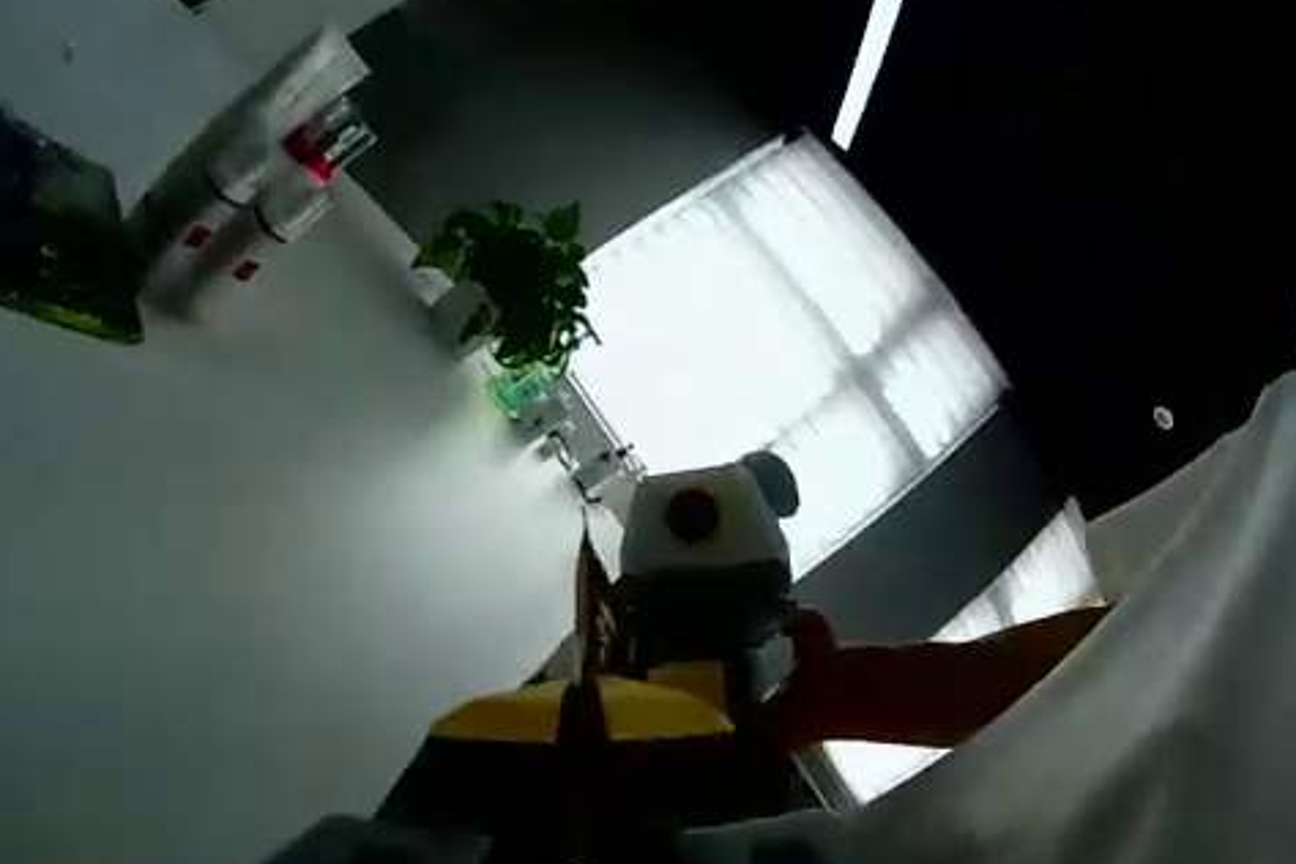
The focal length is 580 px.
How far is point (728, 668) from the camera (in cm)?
16.6
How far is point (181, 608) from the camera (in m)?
0.184
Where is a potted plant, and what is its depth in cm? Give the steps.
Position in the image: (515, 261)
Edges: (450, 293), (586, 280)
Apparent span = sqrt((586 - 450)^2 + (293 - 280)^2) = 137 px
Physical span ≈ 27.8 cm
Distance from the camera = focal length * physical span / apparent span = 580 * 27.8 / 137 = 117.7 cm
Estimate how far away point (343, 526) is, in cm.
35.0
